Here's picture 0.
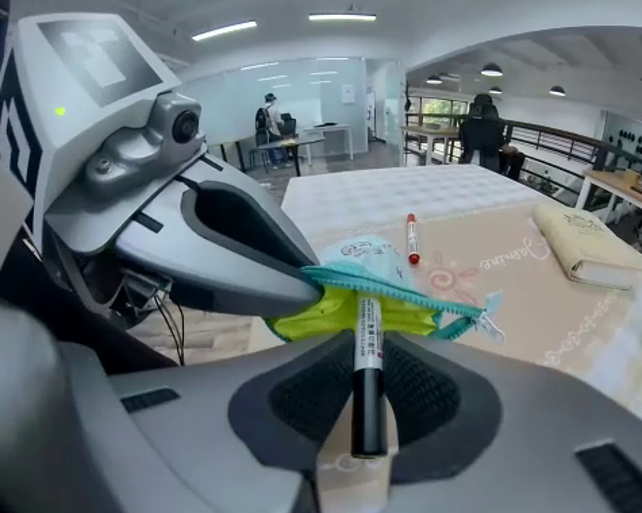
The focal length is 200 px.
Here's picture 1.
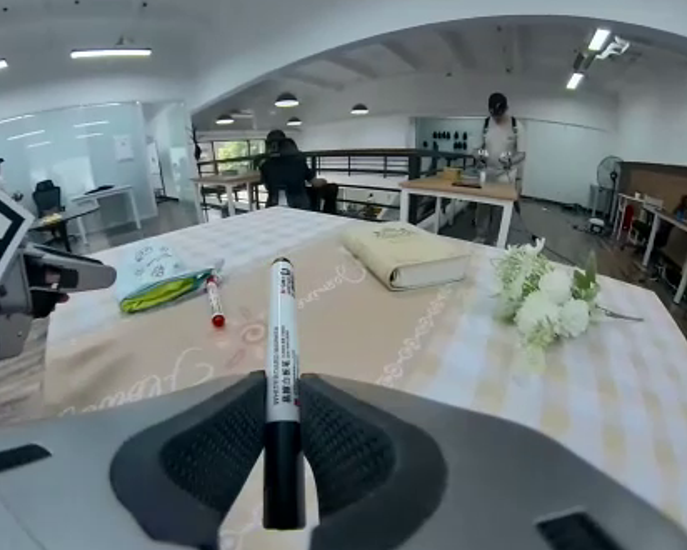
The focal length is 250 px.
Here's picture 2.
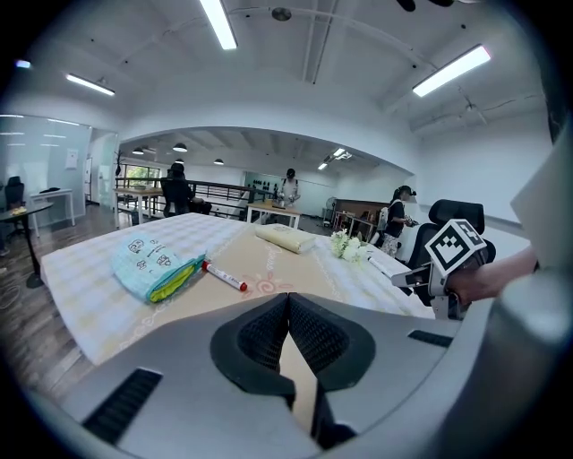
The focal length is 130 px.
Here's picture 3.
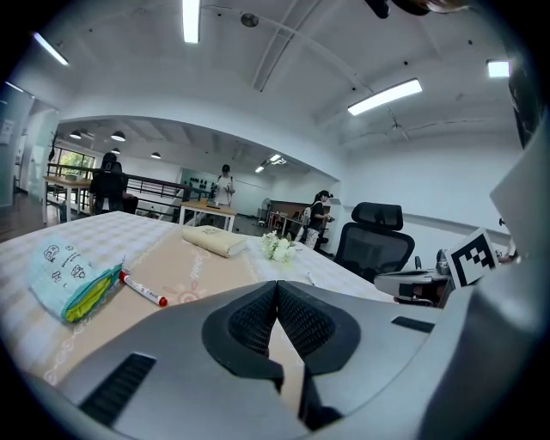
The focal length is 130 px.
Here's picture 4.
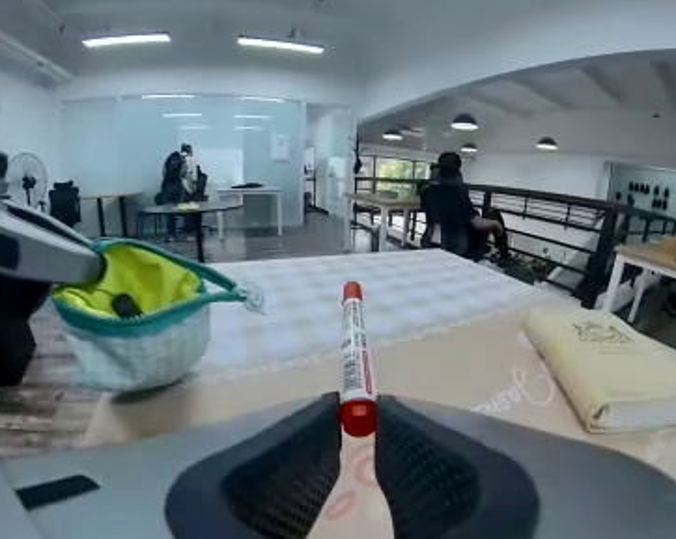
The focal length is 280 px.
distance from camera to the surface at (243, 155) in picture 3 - 493.9 cm
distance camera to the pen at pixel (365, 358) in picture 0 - 10.6 cm
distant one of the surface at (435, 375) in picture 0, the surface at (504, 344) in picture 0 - the surface at (504, 344) in picture 0
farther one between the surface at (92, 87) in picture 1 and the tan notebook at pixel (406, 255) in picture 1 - the surface at (92, 87) in picture 1
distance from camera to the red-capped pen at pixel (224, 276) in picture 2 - 26.1 cm
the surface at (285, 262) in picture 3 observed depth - 51.1 cm
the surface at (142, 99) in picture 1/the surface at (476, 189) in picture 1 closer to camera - the surface at (476, 189) in picture 1
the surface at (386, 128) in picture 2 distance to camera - 225.5 cm
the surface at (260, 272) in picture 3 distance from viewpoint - 38.9 cm
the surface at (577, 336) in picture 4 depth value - 29.7 cm
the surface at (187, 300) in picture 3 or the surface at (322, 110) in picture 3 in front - the surface at (187, 300) in picture 3
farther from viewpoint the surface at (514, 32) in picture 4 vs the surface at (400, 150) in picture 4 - the surface at (400, 150) in picture 4
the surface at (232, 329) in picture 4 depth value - 40.2 cm
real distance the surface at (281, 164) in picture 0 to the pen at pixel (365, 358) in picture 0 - 462.9 cm
